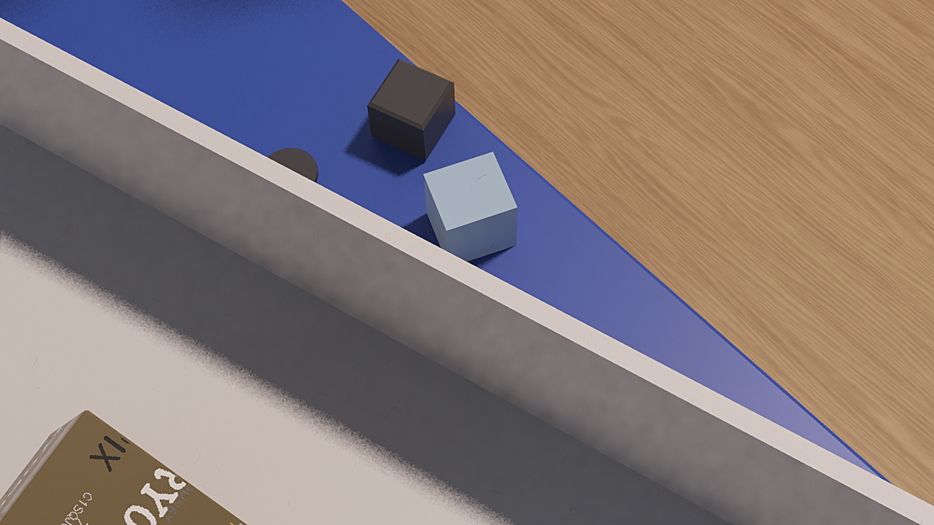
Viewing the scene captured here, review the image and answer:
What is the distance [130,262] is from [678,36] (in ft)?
4.178

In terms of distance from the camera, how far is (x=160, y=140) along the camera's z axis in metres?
0.454

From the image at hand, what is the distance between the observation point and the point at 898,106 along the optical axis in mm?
1642

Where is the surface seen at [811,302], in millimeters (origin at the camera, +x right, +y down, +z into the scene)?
(366, 43, 1532)

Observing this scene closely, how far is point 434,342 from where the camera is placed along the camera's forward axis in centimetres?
46.8

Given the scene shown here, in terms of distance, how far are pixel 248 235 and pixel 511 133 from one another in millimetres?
1169

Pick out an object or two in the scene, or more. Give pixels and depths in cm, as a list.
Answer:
- cube (411, 109): 50.7 cm

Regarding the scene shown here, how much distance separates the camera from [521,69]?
167.5 cm

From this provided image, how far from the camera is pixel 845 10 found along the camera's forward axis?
1.705 m

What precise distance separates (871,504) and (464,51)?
134.2 cm

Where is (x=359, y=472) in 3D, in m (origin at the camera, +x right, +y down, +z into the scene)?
(-0.035, 0.068, 0.465)

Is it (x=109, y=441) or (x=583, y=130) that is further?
(x=583, y=130)

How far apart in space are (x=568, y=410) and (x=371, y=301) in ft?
0.240

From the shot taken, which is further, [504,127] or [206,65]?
[504,127]

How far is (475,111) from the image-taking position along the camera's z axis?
5.410 feet

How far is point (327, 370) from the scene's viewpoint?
0.482 metres

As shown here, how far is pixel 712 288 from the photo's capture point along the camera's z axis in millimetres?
1542

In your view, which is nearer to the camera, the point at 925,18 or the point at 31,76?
the point at 31,76
